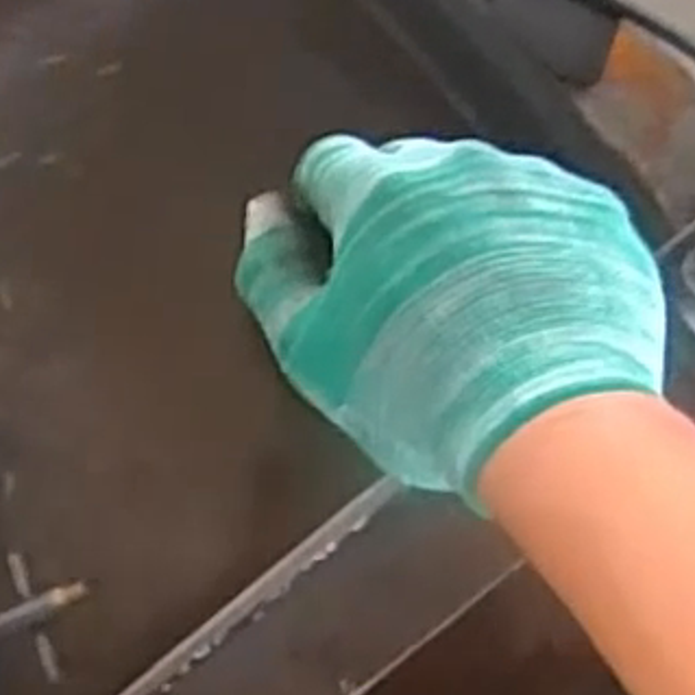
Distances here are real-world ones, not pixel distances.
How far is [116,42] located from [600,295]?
345 millimetres

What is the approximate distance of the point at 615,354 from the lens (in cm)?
38.7

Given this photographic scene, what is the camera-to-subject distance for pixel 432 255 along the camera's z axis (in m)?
0.377

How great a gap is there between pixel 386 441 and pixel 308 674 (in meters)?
0.107

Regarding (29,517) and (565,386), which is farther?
(29,517)

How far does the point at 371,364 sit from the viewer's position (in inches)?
15.12

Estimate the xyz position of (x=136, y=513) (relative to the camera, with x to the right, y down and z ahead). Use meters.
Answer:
(-0.101, 0.079, 0.617)

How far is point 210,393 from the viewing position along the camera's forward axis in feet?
2.074

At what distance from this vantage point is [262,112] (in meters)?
0.650

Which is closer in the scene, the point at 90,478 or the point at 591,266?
the point at 591,266

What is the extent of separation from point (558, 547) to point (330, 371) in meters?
0.091

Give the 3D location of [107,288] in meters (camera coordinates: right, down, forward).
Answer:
(-0.118, -0.029, 0.641)

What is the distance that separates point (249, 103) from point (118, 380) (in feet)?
0.491

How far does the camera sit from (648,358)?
0.402m

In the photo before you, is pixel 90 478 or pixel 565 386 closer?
pixel 565 386

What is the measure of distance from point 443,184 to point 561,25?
0.110m

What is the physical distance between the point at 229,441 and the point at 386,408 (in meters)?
0.250

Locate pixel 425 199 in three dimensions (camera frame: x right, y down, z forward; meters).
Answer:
(0.022, -0.042, 0.382)

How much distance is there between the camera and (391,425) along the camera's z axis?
0.387 metres

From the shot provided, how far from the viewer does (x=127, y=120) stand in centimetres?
64.7

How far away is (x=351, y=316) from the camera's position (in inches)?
15.15
